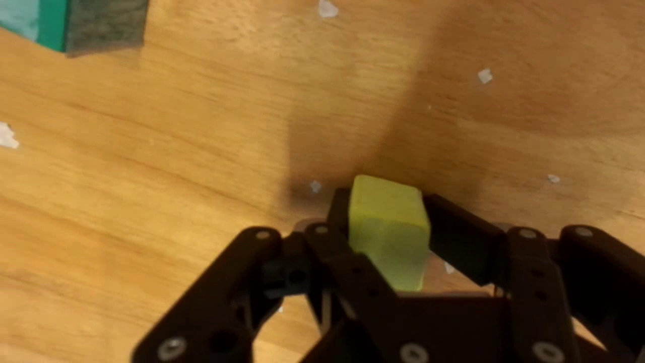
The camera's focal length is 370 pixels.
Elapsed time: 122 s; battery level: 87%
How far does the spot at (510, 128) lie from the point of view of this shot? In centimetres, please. 14.8 cm.
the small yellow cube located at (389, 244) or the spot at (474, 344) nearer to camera The spot at (474, 344).
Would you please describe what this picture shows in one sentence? A black robotic gripper has a yellow-green block between its fingers above a wooden surface scattered with small white scraps, with part of a green object in the top left corner.
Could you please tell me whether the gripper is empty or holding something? The gripper has a block between its fingers.
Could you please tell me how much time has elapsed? The elapsed time is 122 seconds.
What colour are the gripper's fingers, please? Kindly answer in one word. Black
